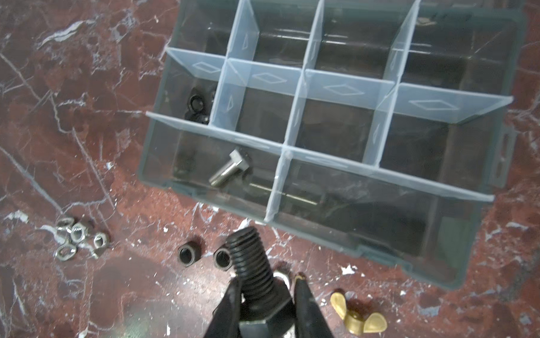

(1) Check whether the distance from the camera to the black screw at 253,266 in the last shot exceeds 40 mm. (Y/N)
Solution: Y.
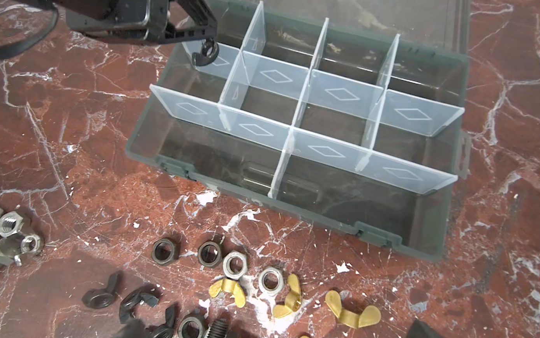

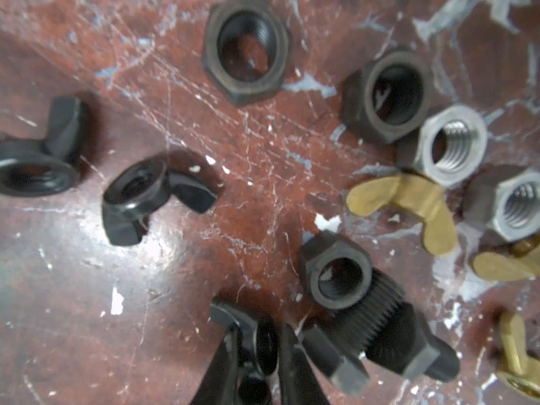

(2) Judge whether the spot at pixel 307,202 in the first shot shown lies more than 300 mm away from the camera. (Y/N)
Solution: N.
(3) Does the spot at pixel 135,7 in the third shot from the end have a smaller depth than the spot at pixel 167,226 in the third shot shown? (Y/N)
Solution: N.
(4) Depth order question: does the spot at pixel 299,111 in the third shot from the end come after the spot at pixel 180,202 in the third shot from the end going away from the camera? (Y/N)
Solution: N.
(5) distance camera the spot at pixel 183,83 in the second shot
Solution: About 317 mm.
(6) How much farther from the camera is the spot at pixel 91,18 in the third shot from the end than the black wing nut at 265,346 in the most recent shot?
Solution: 222 mm.
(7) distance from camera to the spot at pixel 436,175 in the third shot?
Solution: About 81 mm.
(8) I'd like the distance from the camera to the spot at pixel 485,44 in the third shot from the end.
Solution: About 178 mm.
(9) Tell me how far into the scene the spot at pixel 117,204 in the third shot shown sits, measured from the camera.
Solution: About 62 mm.
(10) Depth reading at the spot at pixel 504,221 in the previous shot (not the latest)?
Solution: About 263 mm.
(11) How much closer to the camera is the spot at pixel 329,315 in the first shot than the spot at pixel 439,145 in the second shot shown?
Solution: 62 mm.
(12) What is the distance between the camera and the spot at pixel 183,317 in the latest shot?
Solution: About 91 mm.
